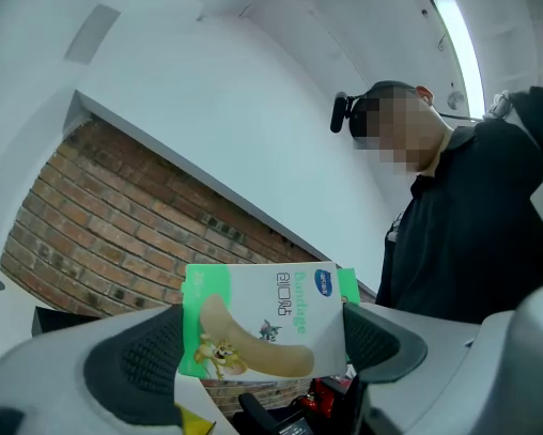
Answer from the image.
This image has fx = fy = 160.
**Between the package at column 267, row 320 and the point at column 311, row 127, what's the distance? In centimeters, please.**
about 141.5 centimeters

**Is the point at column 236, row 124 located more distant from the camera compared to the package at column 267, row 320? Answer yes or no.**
yes

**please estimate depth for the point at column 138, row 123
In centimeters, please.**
about 41.3 centimeters

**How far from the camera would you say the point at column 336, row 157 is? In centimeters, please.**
about 140.8 centimeters

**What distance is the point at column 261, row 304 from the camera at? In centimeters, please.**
about 9.1 centimeters

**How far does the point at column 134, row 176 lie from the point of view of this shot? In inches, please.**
about 20.0 inches

